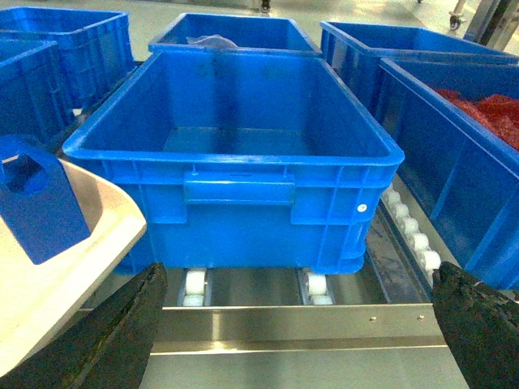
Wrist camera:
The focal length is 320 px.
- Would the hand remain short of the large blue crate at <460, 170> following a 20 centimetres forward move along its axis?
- yes
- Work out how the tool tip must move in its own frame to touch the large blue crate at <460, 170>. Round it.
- right: 10 inches / down: 4 inches / forward: 13 inches
